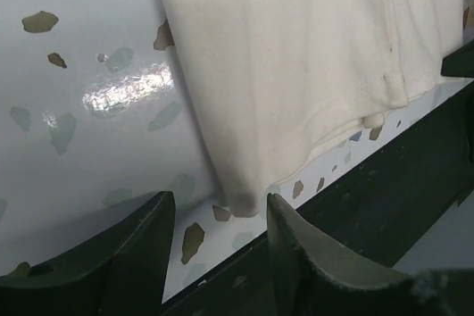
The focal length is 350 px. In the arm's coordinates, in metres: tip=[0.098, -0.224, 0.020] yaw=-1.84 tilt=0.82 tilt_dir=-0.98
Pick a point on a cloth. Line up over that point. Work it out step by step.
Cloth: pixel (310, 29)
Going straight down, the gripper lands at: (199, 187)
Gap right in the image ≈ 0.062 m
Gap up in the image ≈ 0.071 m
Image right, in the arm's axes = (cos(yaw), sin(yaw)) = (cos(-1.84), sin(-1.84)) = (-0.266, -0.964)
Image up, in the arm's axes = (-sin(yaw), cos(yaw)) = (0.964, -0.266)
Move = gap right × image right + gap up × image up = 0.062 × (-0.266, -0.964) + 0.071 × (0.964, -0.266) = (0.052, -0.079) m
Goal = tip + move = (0.098, -0.224) + (0.052, -0.079) = (0.150, -0.303) m
Length of the move = √(0.052² + (-0.079)²) = 0.095 m
Lined up to begin with (within 0.02 m)? 0.095 ≥ 0.02, so no
